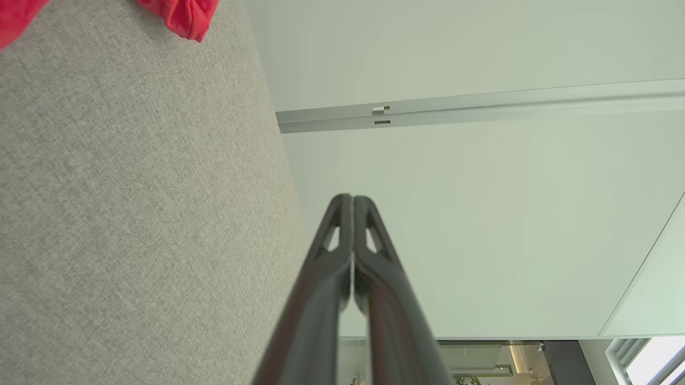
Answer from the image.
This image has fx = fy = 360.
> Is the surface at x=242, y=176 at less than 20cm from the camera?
No.
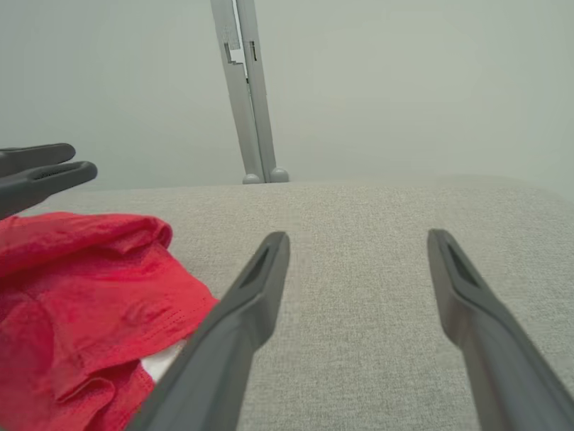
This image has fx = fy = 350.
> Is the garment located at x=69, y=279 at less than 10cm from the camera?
No.
